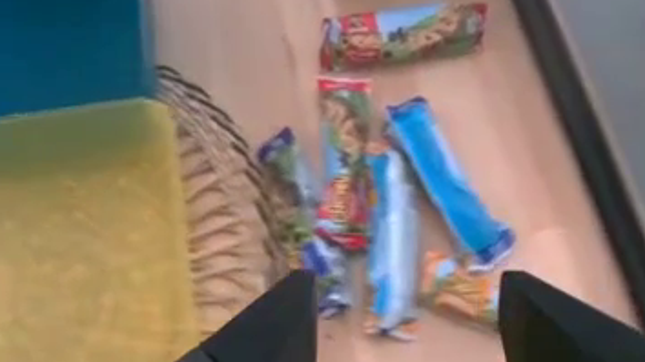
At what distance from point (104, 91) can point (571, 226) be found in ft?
1.173

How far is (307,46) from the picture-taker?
1.555ft

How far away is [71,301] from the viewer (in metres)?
0.385

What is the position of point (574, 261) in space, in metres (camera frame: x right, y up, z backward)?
(0.179, -0.057, -0.406)

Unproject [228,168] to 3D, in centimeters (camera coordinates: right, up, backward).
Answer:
(-6.6, 0.9, -42.6)

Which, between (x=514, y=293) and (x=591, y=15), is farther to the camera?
(x=591, y=15)

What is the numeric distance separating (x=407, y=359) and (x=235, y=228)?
145mm

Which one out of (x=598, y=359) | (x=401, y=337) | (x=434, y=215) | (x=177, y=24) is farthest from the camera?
(x=177, y=24)

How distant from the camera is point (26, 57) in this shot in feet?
1.511

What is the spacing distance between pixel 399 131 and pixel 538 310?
0.339 meters

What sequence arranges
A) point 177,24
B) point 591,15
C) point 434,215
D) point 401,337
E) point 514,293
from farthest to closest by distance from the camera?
point 591,15 → point 177,24 → point 434,215 → point 401,337 → point 514,293

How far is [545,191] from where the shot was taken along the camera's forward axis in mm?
427

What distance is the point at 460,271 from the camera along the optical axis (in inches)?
15.04

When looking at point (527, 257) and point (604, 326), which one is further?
point (527, 257)

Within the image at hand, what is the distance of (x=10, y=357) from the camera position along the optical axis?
0.369m

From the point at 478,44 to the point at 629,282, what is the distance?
8.39 inches

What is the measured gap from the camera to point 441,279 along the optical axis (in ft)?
1.248

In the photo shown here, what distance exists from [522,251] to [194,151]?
0.245m

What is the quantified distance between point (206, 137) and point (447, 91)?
0.187m

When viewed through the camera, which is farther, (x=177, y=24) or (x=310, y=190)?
(x=177, y=24)

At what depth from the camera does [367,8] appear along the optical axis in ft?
1.604

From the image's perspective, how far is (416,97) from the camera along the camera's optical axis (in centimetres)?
43.8

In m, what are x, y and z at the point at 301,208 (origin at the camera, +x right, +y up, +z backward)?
(-0.014, -0.019, -0.398)
